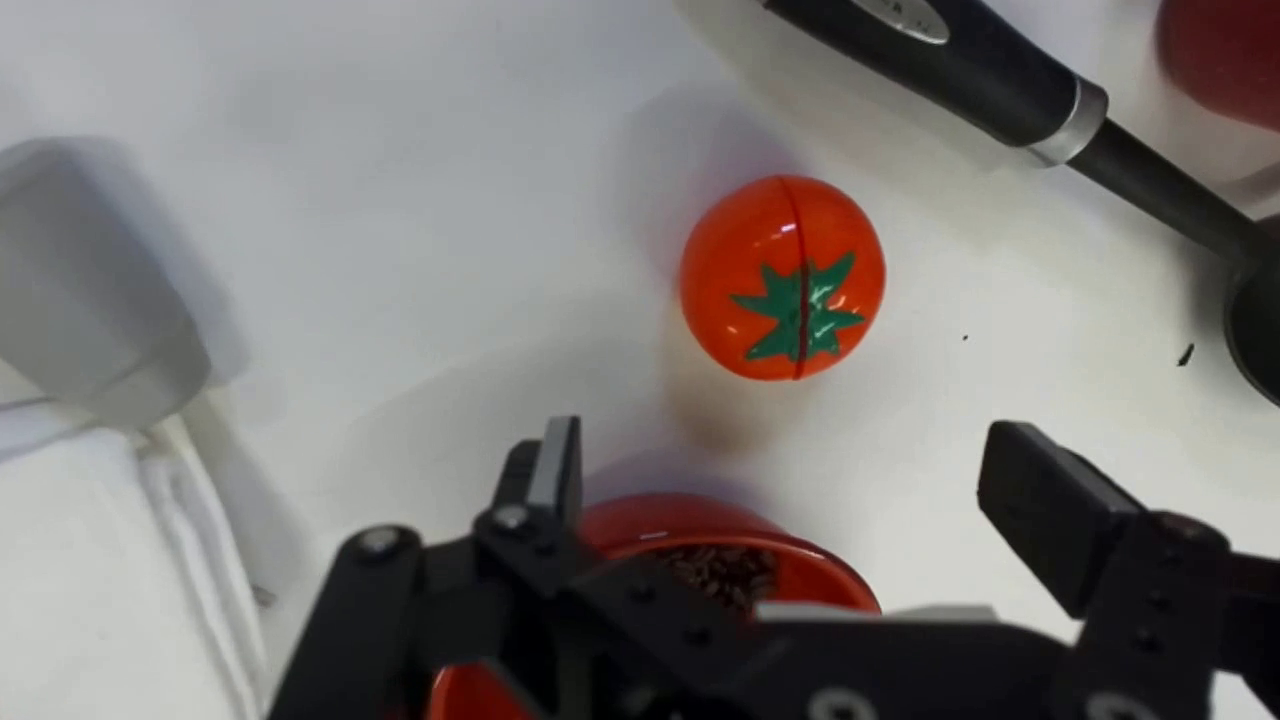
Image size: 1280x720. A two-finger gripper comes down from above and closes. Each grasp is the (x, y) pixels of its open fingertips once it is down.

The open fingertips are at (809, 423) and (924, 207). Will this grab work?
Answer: No

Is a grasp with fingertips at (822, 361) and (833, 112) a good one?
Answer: Yes

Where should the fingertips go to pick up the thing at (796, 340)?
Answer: [[660, 340], [876, 172]]

